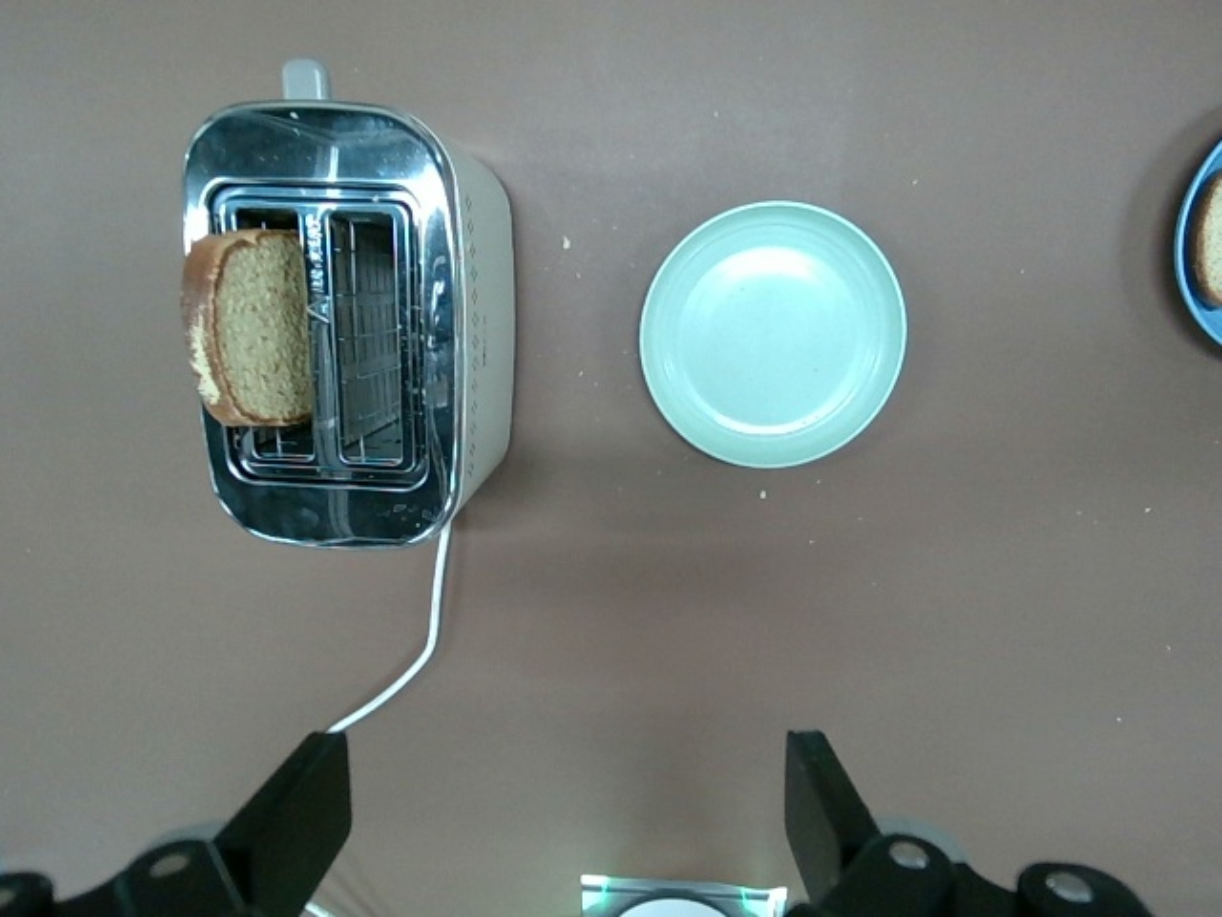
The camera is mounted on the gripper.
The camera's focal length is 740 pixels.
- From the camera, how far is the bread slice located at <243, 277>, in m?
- Around 0.379m.
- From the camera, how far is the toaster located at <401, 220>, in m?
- Around 0.392m.
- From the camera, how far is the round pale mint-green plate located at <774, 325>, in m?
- Around 0.570m.
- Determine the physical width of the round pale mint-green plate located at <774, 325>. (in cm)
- Around 19.9cm.
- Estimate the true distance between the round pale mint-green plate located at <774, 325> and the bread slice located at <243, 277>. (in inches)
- Around 14.5in.
